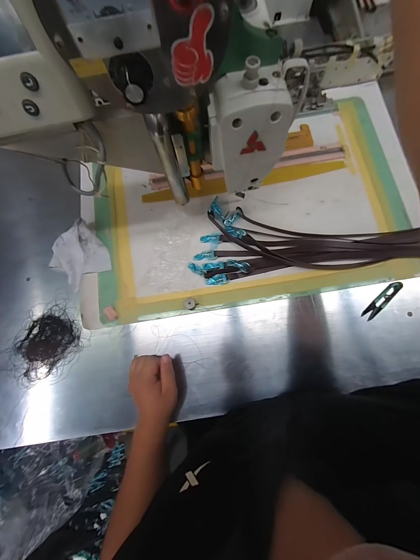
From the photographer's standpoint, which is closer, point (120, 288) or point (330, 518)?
point (330, 518)

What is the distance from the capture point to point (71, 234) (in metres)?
0.487

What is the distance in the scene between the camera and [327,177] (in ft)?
1.712

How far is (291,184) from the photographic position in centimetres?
52.7

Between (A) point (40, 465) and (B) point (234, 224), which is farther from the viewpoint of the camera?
(A) point (40, 465)

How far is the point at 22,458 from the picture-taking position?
561 millimetres

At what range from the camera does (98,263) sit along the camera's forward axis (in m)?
0.504

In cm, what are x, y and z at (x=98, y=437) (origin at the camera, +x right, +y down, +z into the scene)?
(-30.3, 42.9, 60.0)

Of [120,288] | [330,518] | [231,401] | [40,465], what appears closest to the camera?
[330,518]

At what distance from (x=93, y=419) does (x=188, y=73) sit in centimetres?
57.1

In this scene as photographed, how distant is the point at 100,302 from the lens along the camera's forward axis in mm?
486

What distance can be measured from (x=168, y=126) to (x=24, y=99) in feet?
0.517

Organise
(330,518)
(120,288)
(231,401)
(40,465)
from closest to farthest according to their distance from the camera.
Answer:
(330,518) < (231,401) < (120,288) < (40,465)

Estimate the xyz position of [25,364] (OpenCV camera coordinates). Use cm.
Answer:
(-38.8, 17.9, 46.4)

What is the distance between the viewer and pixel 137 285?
49.1 centimetres

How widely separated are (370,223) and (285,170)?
23.0 centimetres

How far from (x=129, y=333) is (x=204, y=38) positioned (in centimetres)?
46.2

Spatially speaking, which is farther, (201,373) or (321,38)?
(321,38)

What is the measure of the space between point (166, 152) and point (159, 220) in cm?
18.6

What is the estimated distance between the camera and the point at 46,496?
0.542 metres

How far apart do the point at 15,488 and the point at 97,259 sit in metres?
0.666

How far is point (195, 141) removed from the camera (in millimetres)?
330

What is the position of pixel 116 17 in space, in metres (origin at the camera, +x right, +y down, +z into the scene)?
(-0.067, -0.189, 0.158)
